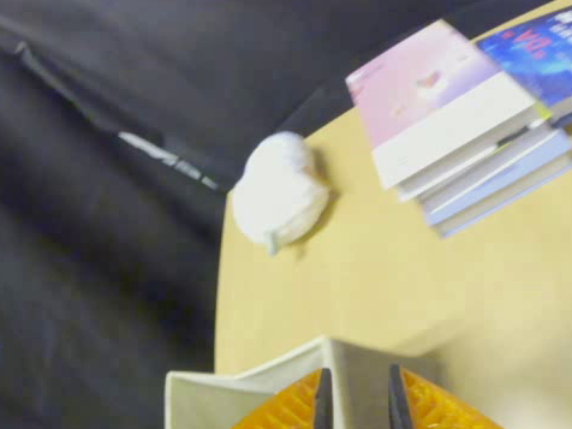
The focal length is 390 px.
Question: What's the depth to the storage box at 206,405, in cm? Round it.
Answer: 31

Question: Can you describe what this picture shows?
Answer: A gripper with orange fingers is above a light-coloured open container on a pale yellow tabletop, with a rounded white object and some books further back and dark fabric to the left.

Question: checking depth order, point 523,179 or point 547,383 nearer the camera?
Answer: point 547,383

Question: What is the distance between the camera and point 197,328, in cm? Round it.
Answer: 71

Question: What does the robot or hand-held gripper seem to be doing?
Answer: Moving over a tabletop container

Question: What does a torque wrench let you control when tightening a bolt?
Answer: How much torque is applied

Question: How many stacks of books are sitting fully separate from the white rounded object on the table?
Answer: One stack

